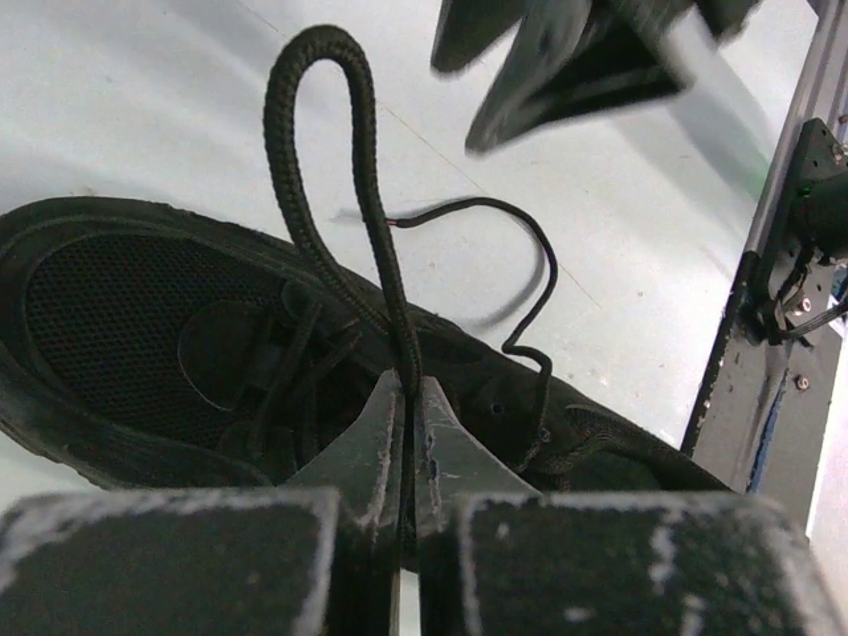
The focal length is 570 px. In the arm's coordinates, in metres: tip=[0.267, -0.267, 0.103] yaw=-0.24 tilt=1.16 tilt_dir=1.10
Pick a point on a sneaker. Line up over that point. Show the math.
Sneaker: pixel (160, 351)
Spot straight below the gripper: (303, 407)
Gap right in the picture ~ -0.059 m
Gap up in the picture ~ 0.009 m
Picture right, in the arm's axes = (cos(yaw), sin(yaw)) = (cos(-0.24), sin(-0.24)) = (0.971, -0.238)
Picture up, in the arm's axes = (-sin(yaw), cos(yaw)) = (0.238, 0.971)
Move = gap right * picture right + gap up * picture up = -0.059 * (0.971, -0.238) + 0.009 * (0.238, 0.971) = (-0.055, 0.023) m
Target = tip + move = (0.267, -0.267) + (-0.055, 0.023) = (0.212, -0.244) m
Length of the move = sqrt((-0.055)**2 + 0.023**2) = 0.060 m
Lined up to begin with (within 0.02 m)? 0.060 >= 0.02, so no
